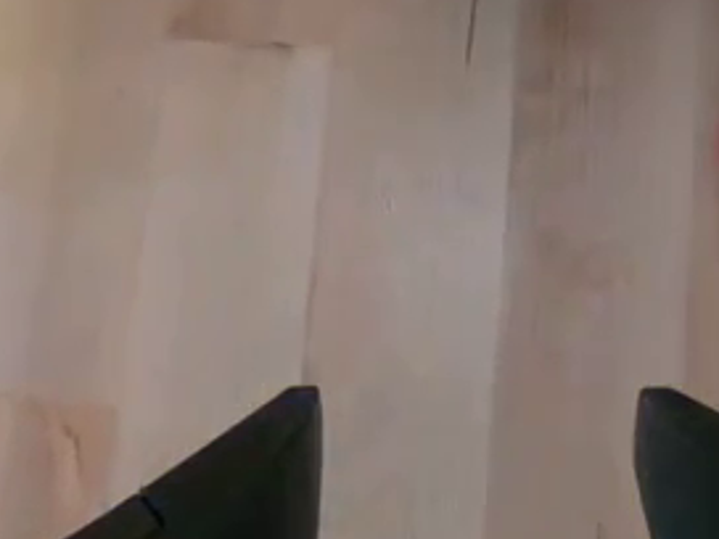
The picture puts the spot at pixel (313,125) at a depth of 21.4 centimeters.
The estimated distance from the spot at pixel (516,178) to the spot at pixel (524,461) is 6.7 centimeters.
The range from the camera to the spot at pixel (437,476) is 20.0 centimeters.
